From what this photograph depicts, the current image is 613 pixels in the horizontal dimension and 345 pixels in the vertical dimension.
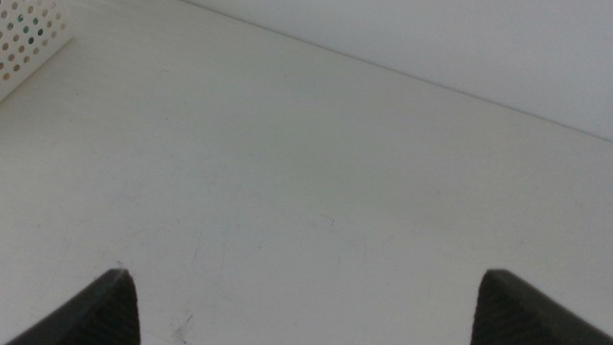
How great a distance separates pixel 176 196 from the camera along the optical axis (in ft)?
1.759

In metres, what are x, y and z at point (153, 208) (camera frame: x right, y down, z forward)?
(-0.148, 0.035, 0.526)

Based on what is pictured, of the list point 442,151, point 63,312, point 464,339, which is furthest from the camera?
point 442,151

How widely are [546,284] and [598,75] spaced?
205 millimetres

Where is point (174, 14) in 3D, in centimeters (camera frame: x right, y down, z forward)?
(-17.2, -20.6, 70.8)

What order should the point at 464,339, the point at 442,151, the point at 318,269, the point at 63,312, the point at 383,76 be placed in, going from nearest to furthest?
the point at 63,312 < the point at 464,339 < the point at 318,269 < the point at 442,151 < the point at 383,76

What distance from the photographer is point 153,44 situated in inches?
26.38

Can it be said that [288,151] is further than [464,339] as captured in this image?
Yes

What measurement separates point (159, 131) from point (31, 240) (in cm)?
16.8

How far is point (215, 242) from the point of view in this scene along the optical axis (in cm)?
50.6

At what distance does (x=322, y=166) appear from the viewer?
0.563 meters

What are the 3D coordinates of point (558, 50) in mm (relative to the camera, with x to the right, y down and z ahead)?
(236, -115, 540)

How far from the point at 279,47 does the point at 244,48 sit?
0.043 meters

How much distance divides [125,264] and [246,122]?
20.0 centimetres

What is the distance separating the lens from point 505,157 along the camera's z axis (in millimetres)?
578

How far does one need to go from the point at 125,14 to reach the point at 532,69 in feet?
1.611

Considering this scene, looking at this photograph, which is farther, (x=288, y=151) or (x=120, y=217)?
(x=288, y=151)

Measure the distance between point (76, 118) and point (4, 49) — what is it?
104 mm

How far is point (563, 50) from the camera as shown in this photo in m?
0.539

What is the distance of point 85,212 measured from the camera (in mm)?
522

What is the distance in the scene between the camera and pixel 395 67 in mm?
646

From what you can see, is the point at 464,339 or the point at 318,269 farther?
the point at 318,269

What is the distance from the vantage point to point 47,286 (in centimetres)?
47.3
